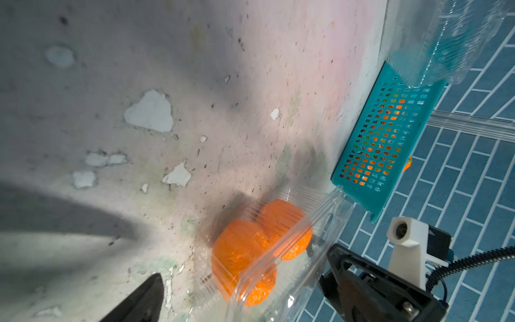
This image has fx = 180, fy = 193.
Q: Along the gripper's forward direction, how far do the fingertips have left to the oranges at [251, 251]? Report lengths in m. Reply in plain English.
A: The gripper's remaining advance to be level with the oranges at [251, 251] is 0.038 m.
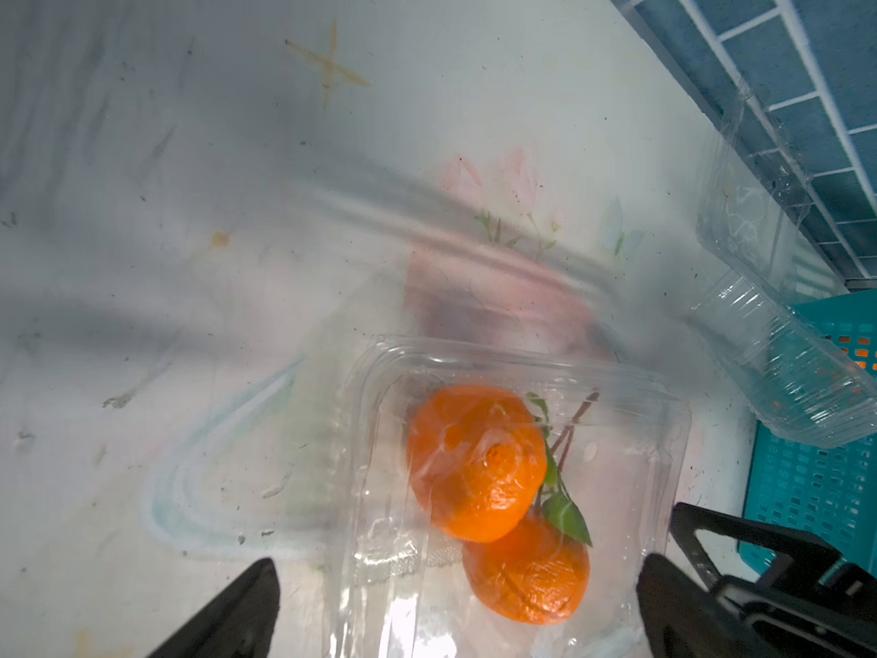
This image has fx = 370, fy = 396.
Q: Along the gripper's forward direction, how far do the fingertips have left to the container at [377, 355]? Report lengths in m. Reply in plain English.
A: The gripper's remaining advance to be level with the container at [377, 355] is 0.086 m.
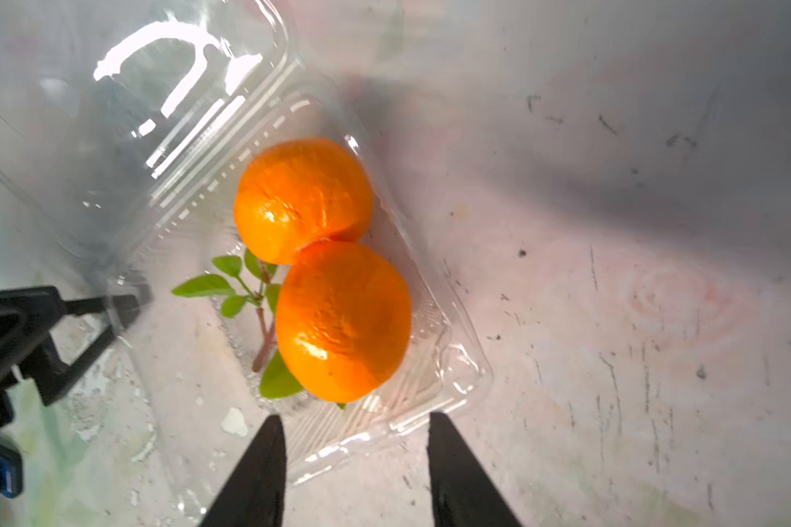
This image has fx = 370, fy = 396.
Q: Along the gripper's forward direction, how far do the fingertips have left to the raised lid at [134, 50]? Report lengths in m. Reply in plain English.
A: The gripper's remaining advance to be level with the raised lid at [134, 50] is 0.242 m.
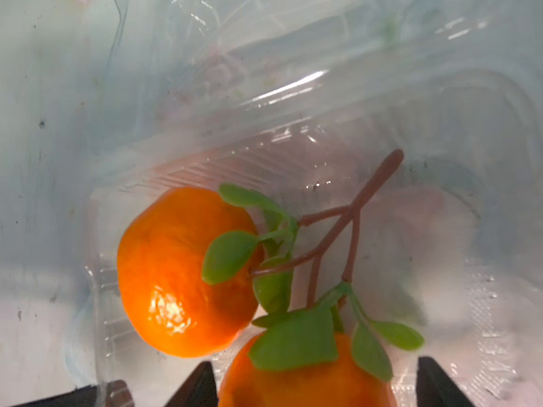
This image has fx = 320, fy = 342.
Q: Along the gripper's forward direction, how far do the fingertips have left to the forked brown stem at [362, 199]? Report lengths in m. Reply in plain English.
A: The gripper's remaining advance to be level with the forked brown stem at [362, 199] is 0.068 m.
